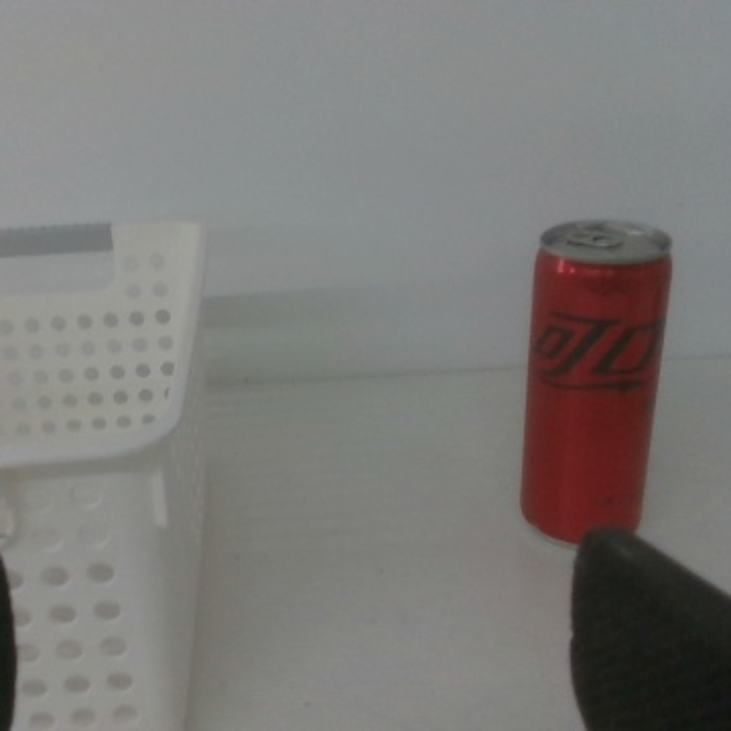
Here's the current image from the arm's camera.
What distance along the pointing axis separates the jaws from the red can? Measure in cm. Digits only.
26.1
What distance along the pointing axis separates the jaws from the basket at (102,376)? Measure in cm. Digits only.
40.0
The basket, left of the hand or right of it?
left
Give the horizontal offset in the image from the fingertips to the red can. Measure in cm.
right 13.9
